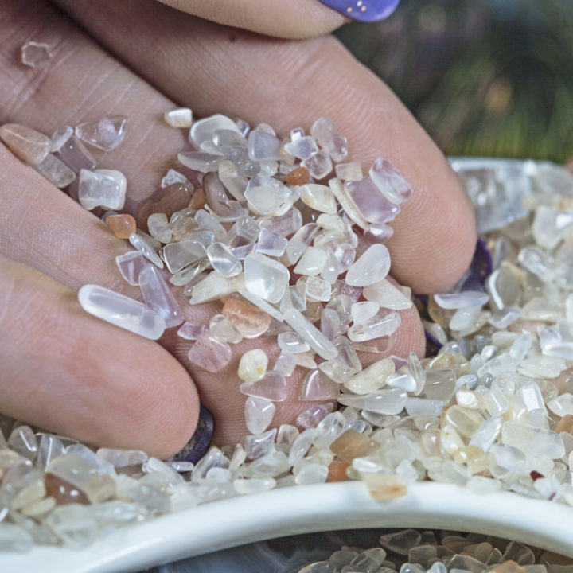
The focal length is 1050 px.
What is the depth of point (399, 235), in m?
0.17
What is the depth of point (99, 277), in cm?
15.0
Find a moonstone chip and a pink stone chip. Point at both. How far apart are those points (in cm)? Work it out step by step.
Moonstone chip: pixel (121, 311), depth ≈ 14.1 cm
Pink stone chip: pixel (210, 354), depth ≈ 14.7 cm
Offset across the image ≈ 1.3 cm
Depth offset = 14.7 - 14.1 = 0.6 cm
Total distance = √(offset across the image² + depth offset²) = √(1.3² + 0.6²) = 1.4 cm
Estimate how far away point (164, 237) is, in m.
0.15
